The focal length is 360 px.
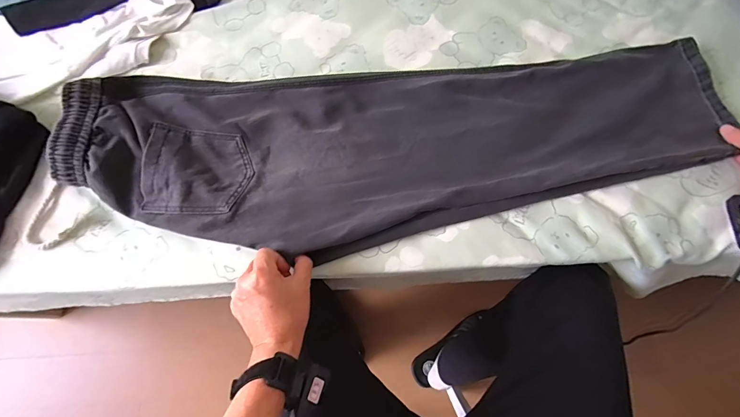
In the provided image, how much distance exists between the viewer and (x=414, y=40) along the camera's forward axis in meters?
0.64

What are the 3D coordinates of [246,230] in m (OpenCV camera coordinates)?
(-0.169, 0.029, 0.500)

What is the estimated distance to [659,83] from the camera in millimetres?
576

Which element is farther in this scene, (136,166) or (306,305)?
(136,166)

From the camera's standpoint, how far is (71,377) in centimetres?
99.7

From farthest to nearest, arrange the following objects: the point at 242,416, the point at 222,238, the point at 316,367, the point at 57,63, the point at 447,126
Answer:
the point at 57,63 > the point at 447,126 > the point at 222,238 > the point at 316,367 > the point at 242,416

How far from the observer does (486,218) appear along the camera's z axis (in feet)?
1.73

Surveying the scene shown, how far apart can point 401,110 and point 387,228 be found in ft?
0.64

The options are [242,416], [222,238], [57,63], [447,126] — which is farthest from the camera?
[57,63]

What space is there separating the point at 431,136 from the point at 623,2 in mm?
485

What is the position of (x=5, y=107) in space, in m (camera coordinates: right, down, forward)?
(-0.560, -0.155, 0.558)

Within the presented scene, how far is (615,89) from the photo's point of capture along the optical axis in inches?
22.41

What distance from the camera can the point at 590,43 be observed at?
629 mm

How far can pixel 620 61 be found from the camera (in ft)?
1.90

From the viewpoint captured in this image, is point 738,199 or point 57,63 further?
point 57,63

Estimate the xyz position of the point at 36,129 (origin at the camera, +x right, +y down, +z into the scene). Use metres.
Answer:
(-0.526, -0.126, 0.574)

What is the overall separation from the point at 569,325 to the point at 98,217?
0.75 m

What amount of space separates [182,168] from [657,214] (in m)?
0.69

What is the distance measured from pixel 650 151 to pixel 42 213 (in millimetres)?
920

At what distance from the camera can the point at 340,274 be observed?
0.53m

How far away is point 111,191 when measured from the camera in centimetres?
52.0

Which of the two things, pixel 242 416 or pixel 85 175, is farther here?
pixel 85 175

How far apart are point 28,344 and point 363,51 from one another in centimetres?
124.4
